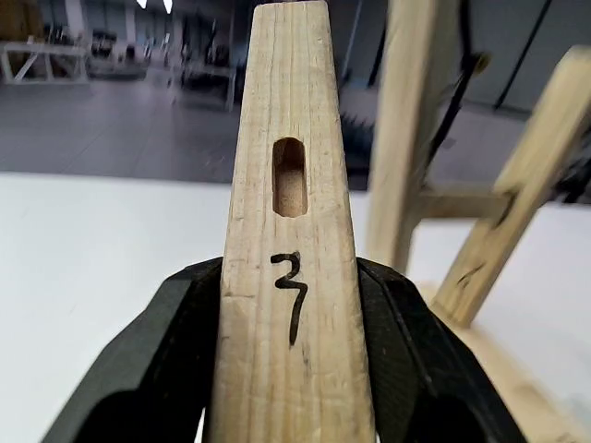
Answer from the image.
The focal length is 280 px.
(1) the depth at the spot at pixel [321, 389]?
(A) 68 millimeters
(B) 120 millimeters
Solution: (A) 68 millimeters
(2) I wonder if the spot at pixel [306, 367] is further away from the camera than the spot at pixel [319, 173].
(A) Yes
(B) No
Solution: (B) No
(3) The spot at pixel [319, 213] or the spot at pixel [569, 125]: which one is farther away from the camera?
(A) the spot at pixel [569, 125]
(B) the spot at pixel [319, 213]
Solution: (A) the spot at pixel [569, 125]
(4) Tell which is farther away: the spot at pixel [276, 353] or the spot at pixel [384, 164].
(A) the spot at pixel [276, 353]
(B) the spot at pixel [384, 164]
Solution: (B) the spot at pixel [384, 164]
